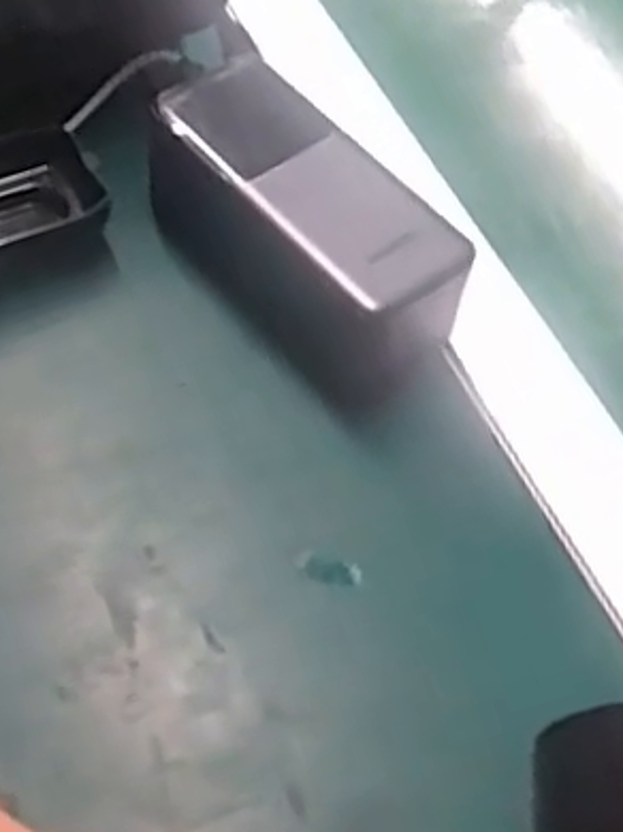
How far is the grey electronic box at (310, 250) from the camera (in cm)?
45.7
